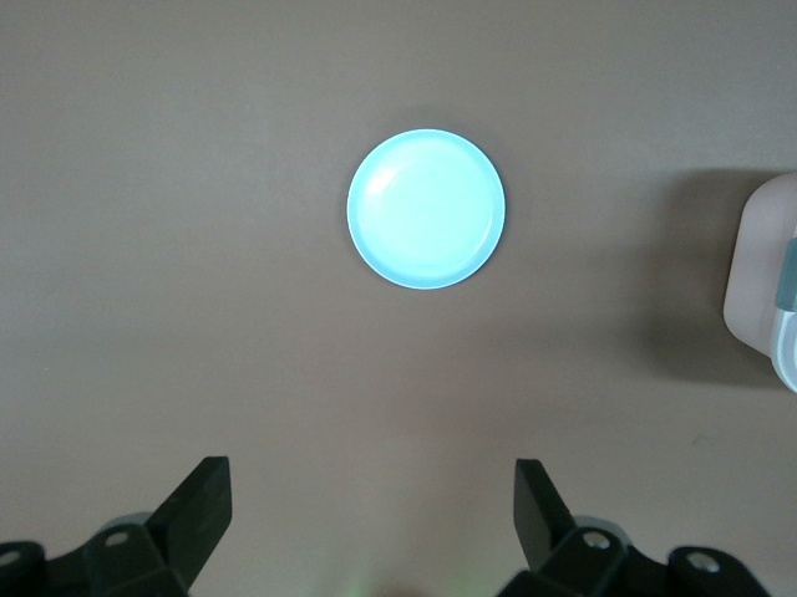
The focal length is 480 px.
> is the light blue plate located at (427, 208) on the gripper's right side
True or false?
True.
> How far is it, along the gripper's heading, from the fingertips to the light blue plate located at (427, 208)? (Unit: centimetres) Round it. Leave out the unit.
42
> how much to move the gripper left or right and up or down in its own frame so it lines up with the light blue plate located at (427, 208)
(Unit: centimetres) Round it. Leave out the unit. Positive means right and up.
4, 14
